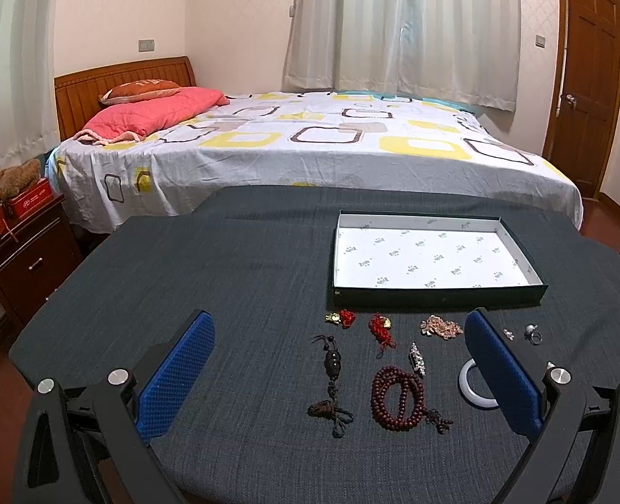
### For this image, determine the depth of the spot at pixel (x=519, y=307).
about 14.6 in

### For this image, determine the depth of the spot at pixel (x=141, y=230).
about 23.1 in

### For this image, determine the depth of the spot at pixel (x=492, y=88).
about 62.8 in

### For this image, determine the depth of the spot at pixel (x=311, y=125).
about 41.7 in

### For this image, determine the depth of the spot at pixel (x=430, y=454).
about 9.0 in

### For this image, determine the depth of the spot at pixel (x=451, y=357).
about 12.6 in

